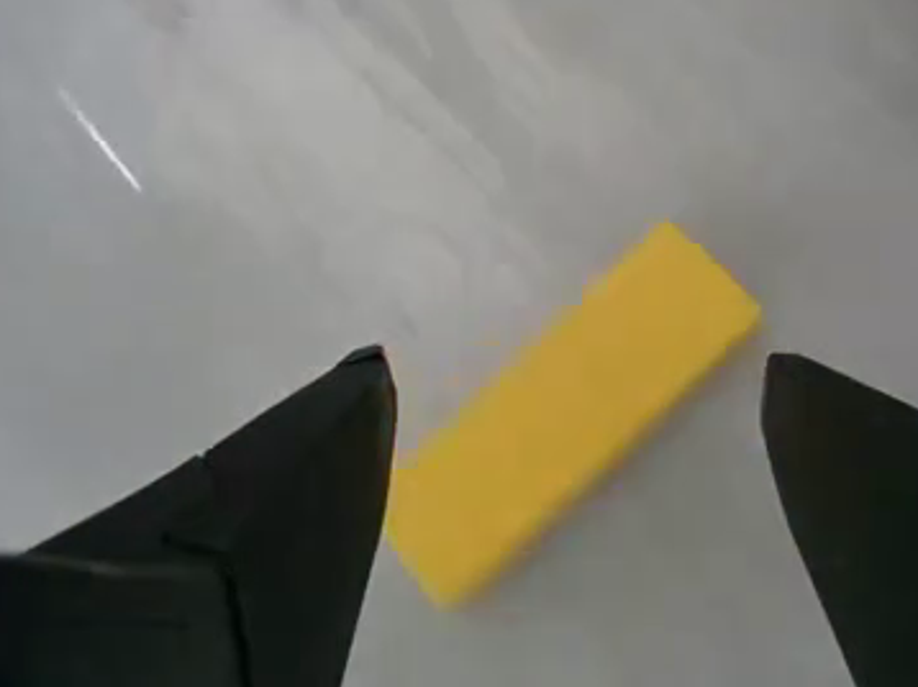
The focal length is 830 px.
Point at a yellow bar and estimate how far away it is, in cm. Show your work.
Position in the image: (565, 411)
Edge pixels: (406, 560), (717, 266)
Size in pixels = sqrt((717 - 406)^2 + (560 - 266)^2) = 428 px
Actual size ≈ 9.8 cm
Distance from the camera = focal length * actual size / size in pixels = 830 * 9.8 / 428 = 19.0 cm
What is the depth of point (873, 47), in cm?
22.1
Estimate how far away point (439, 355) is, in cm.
21.3
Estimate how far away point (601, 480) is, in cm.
19.9
